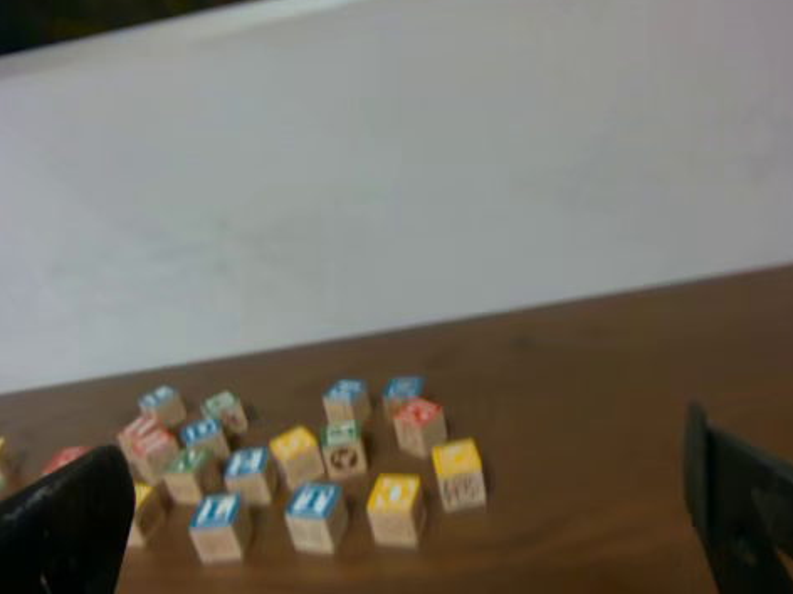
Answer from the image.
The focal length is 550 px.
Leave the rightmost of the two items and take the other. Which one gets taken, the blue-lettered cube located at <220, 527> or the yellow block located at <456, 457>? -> The blue-lettered cube.
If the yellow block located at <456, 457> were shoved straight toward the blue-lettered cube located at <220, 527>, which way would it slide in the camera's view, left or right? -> Left.
